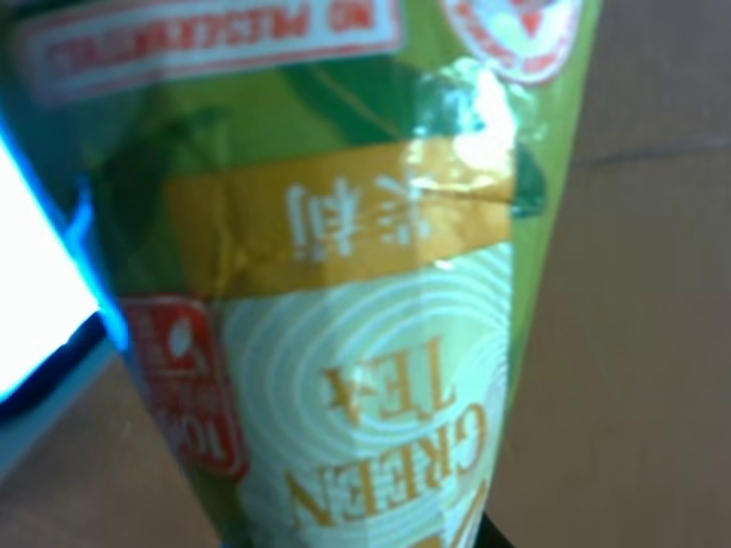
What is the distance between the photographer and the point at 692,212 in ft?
0.58

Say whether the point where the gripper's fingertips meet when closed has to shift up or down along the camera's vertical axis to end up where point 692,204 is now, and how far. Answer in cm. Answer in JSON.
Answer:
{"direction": "up", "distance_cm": 5.9}

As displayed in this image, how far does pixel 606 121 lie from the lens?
0.16m

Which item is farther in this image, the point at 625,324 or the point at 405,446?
the point at 625,324

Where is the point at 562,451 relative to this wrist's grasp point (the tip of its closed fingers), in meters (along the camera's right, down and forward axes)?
(0.123, 0.076, 0.211)

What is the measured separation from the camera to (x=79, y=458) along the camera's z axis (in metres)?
0.17

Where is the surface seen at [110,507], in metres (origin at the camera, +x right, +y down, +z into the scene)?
(-0.094, 0.086, 0.181)

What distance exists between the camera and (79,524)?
0.17 m

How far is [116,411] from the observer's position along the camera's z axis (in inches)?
7.33

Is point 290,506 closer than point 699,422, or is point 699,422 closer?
point 290,506

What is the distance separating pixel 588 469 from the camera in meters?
0.31

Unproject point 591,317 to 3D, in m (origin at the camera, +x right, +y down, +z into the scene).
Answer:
(0.102, 0.020, 0.221)

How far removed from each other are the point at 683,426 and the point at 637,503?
0.10 m

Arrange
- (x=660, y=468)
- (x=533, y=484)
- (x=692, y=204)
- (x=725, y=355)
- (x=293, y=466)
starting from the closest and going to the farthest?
(x=293, y=466), (x=692, y=204), (x=725, y=355), (x=660, y=468), (x=533, y=484)

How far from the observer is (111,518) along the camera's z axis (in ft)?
0.59

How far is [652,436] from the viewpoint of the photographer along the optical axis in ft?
0.89

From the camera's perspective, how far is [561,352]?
0.24m

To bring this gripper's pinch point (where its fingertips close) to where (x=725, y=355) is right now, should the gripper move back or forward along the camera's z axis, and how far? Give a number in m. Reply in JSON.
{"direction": "forward", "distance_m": 0.122}

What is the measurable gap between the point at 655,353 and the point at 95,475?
239 mm

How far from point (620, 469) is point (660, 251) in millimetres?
177

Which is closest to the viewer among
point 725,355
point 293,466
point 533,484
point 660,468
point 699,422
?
point 293,466

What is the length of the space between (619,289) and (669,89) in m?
0.09

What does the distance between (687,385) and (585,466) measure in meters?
0.10

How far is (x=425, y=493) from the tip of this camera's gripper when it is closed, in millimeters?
40

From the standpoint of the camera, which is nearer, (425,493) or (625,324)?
(425,493)

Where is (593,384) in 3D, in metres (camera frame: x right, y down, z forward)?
(0.118, 0.057, 0.254)

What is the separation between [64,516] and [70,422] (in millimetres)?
31
